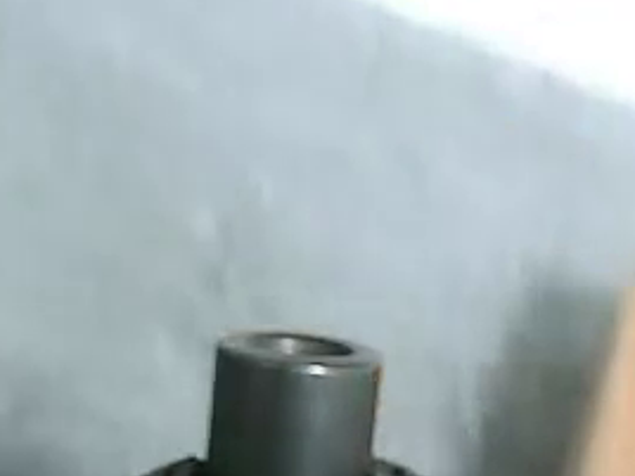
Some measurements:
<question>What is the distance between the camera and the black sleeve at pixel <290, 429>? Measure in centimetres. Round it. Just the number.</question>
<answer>12</answer>
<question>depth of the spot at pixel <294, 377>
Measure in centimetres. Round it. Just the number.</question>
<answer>12</answer>
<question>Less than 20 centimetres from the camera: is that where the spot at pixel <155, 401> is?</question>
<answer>No.</answer>
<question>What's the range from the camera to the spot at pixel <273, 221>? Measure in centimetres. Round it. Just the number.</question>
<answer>33</answer>
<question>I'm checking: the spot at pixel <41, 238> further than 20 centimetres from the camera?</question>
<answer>Yes.</answer>
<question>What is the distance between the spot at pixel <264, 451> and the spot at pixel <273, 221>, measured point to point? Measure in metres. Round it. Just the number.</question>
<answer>0.21</answer>
